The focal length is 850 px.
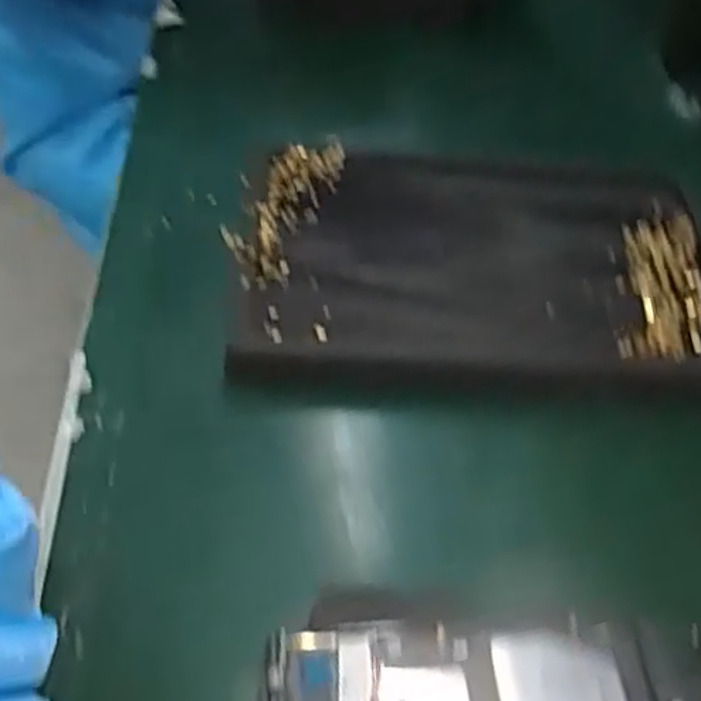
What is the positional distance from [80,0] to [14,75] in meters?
0.099

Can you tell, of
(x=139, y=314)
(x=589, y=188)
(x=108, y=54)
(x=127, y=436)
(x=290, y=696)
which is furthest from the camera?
(x=108, y=54)

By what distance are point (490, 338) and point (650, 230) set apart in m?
0.117

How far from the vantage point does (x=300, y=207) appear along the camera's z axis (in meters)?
0.451

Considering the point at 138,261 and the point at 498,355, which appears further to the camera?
the point at 138,261

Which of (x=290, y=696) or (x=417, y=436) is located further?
(x=417, y=436)

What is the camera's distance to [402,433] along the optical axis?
1.229 feet

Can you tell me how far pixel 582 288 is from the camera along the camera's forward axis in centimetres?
41.6

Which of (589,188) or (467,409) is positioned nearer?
(467,409)

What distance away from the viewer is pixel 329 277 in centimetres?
41.3

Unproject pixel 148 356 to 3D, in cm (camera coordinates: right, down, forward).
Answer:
(-9.2, 0.3, 39.0)

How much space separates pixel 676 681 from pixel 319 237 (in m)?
0.258

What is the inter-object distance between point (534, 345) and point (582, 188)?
0.427ft

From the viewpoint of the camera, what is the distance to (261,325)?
395 millimetres

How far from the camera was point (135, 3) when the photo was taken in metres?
0.769

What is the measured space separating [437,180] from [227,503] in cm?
22.3

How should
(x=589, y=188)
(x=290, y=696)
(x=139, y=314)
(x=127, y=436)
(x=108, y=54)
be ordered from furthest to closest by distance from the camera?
(x=108, y=54) → (x=589, y=188) → (x=139, y=314) → (x=127, y=436) → (x=290, y=696)

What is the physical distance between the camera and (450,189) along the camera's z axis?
0.468 metres

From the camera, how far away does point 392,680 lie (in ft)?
0.920

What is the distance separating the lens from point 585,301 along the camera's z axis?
1.363 feet

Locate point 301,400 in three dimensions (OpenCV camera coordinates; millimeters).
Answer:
(-21, 22, 372)

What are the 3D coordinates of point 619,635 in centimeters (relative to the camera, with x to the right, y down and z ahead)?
(9.3, 9.8, 29.1)

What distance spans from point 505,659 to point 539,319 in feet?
0.570
